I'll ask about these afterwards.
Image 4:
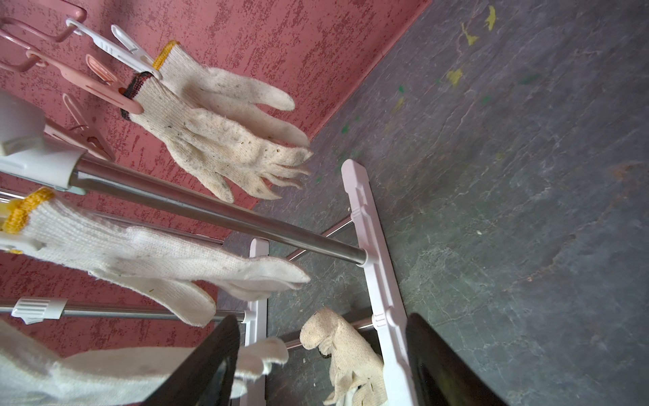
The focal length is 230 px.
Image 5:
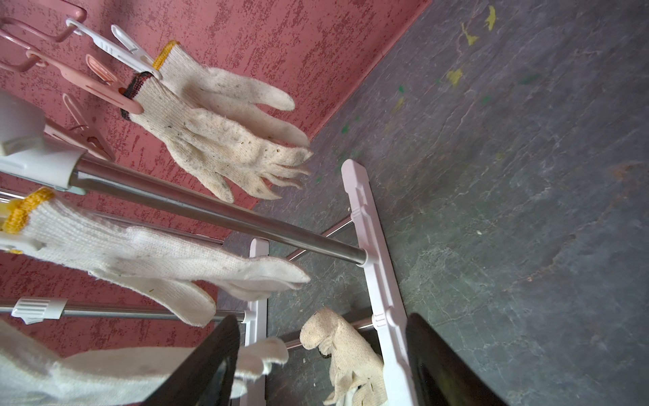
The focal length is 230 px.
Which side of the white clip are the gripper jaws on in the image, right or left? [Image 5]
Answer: right
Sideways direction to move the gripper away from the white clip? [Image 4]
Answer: right
